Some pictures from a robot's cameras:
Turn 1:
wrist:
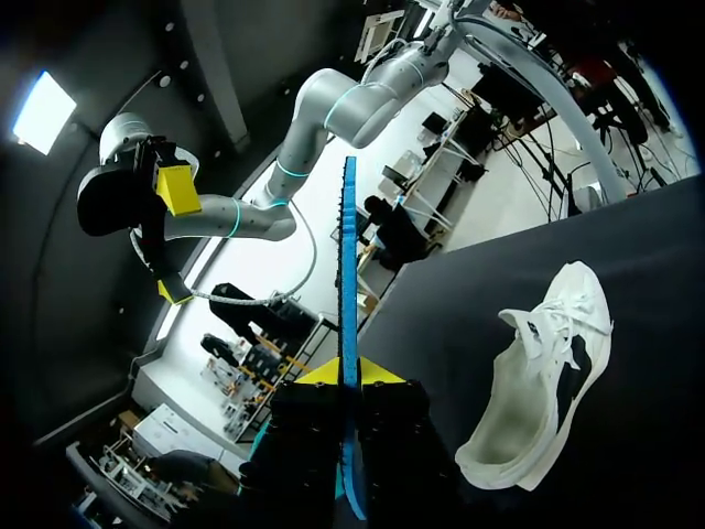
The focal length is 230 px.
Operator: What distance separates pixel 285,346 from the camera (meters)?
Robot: The camera is 2.67 metres from pixel 285,346.
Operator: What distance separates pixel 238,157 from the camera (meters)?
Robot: 2.79 metres or so.
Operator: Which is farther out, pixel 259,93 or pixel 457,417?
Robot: I think pixel 259,93.
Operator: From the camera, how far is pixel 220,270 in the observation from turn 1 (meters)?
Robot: 3.06 metres from the camera.
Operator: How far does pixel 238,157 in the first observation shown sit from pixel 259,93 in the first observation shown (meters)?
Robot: About 1.02 metres, straight-line.
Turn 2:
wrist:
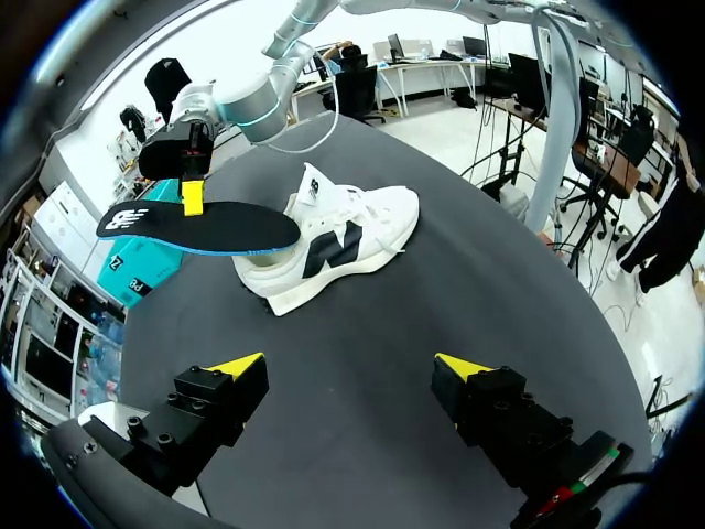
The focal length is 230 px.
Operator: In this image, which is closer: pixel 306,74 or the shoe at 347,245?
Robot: Closer: the shoe at 347,245
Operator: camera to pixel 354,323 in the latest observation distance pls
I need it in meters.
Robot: Around 0.30 metres.
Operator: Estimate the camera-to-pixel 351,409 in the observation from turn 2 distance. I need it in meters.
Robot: I'd estimate 0.23 metres.
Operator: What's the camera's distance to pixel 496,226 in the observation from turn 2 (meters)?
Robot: About 0.32 metres from the camera.
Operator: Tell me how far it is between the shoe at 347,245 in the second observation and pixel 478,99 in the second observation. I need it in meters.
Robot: Close to 4.29 metres.
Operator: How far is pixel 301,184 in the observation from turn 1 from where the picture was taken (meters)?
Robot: Approximately 0.57 metres.
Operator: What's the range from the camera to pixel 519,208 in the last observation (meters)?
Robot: 0.90 metres, roughly.
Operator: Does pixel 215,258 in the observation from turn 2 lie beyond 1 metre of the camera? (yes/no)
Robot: No
